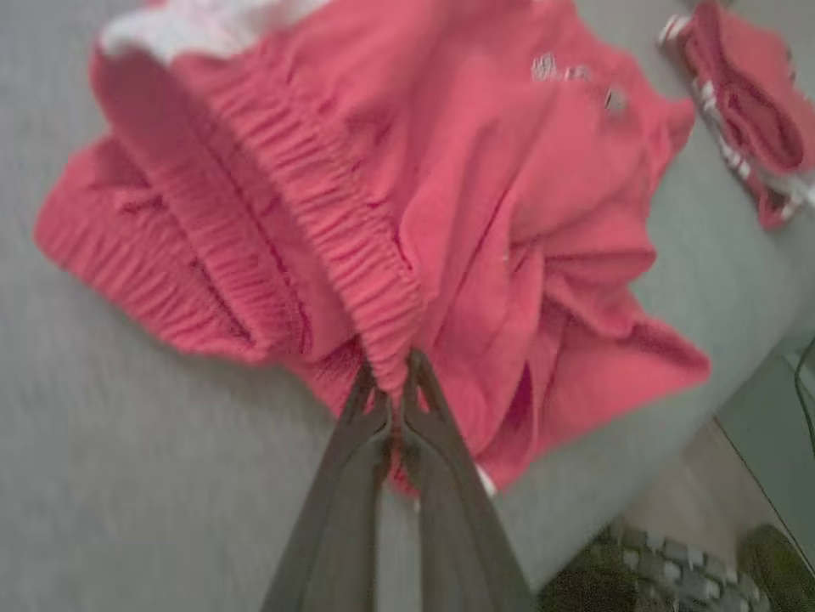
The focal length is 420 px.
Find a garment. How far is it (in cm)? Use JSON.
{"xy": [731, 53], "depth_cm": 28.3}
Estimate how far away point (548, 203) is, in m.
0.133
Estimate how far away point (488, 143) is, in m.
0.127
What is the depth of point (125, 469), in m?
0.104
